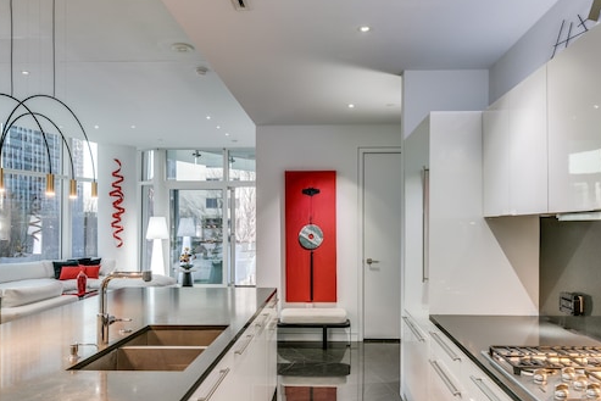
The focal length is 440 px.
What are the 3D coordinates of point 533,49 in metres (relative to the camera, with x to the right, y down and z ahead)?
(1.42, -0.92, 2.69)

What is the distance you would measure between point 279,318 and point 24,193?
218 inches

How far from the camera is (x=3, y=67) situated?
473 cm

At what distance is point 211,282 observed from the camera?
8985 mm

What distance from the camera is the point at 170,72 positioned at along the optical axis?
4631mm

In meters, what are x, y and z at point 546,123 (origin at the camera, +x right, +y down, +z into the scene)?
(1.05, -0.33, 1.86)

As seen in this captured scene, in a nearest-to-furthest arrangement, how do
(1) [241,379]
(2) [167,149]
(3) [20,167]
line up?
1. (1) [241,379]
2. (3) [20,167]
3. (2) [167,149]

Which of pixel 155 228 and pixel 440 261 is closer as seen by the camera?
pixel 440 261

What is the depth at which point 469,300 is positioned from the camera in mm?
2631

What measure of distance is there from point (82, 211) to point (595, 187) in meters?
9.00

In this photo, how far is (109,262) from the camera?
27.8ft

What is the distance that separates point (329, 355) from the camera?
16.0 ft

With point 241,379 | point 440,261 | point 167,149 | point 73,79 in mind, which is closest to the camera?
point 241,379

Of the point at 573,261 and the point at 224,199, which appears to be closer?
the point at 573,261

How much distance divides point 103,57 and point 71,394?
3.68 metres

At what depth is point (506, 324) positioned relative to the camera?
93.0 inches

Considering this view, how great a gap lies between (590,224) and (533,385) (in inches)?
43.1

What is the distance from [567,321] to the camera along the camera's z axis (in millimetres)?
2264

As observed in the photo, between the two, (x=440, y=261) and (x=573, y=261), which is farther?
(x=440, y=261)

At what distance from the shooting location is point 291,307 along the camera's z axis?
5.43m

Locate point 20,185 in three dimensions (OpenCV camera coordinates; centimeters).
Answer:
(-489, -24, 783)

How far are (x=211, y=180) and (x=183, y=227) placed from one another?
113 centimetres

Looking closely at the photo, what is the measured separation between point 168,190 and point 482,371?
843cm
